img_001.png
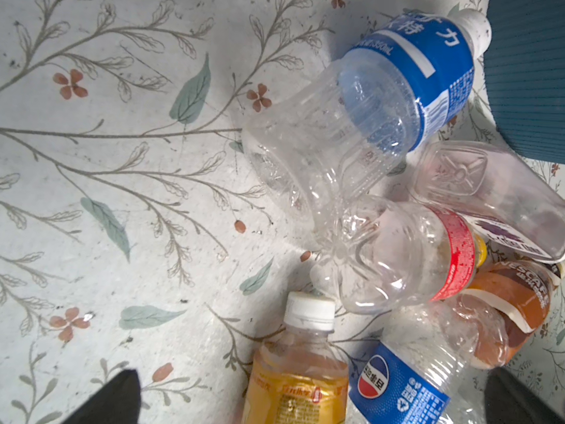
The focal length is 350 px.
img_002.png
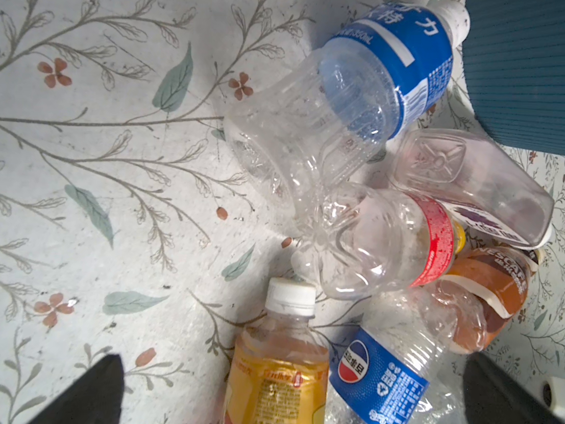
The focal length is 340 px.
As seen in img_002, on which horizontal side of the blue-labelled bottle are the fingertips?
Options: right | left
left
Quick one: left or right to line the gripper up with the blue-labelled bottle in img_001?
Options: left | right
right
